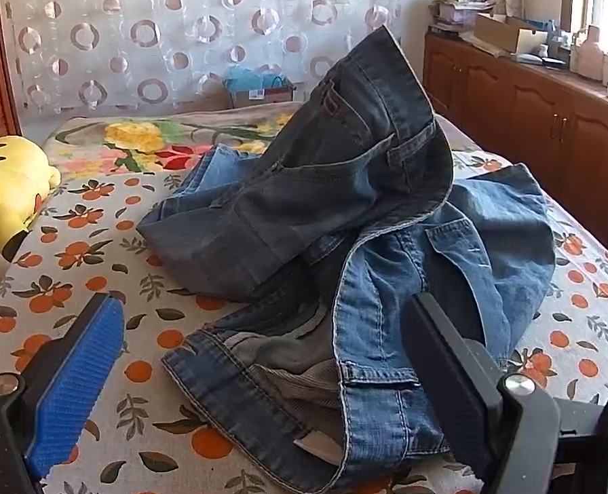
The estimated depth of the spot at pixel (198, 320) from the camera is 33.7 centimetres.
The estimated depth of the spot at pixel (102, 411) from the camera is 25.5 centimetres.
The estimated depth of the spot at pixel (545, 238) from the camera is 39.3 centimetres.
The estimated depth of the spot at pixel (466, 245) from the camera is 33.9 centimetres.
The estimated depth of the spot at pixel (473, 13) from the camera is 183.2 centimetres.
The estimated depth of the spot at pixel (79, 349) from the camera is 8.4 centimetres.
